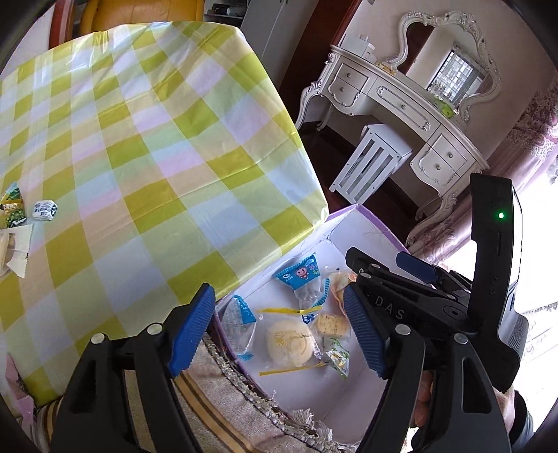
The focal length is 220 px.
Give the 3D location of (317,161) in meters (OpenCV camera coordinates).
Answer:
(0.273, -0.509, 1.478)

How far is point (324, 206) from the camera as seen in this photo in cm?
27.4

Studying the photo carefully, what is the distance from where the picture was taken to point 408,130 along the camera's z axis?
1095mm

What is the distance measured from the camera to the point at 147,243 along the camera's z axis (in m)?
0.174

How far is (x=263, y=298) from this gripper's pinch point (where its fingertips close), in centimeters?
20.7

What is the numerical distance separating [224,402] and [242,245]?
14.4 cm

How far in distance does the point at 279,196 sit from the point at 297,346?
0.199m

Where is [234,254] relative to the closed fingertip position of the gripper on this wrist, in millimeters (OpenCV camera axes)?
(-43, -14, 71)

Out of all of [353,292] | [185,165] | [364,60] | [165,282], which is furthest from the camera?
[364,60]

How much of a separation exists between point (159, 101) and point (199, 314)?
35.7 centimetres

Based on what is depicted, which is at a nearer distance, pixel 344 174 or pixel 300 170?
pixel 300 170

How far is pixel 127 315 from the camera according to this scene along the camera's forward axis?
0.442 feet

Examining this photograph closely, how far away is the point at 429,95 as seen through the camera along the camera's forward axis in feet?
3.000

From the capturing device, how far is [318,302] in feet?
1.065

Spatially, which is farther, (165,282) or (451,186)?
(451,186)

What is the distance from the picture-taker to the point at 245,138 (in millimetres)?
274

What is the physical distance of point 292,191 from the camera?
0.273 metres

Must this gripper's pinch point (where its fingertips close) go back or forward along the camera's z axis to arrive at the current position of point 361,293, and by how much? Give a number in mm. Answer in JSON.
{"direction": "back", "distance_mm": 30}

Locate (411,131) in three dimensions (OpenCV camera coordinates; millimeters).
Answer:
(840, -641, 1074)

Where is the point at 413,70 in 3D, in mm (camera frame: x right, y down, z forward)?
(2014, -2438, 2057)

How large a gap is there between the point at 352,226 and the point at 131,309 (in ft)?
1.207

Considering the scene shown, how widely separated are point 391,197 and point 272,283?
1613 millimetres

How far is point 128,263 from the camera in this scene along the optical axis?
0.158m

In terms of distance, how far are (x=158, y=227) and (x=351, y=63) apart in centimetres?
137.3

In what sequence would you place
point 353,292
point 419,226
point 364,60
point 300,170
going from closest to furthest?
point 353,292, point 300,170, point 364,60, point 419,226

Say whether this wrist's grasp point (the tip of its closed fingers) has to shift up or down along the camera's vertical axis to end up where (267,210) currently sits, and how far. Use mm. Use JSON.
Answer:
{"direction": "up", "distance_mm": 59}

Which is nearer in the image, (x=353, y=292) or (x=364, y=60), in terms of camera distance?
(x=353, y=292)
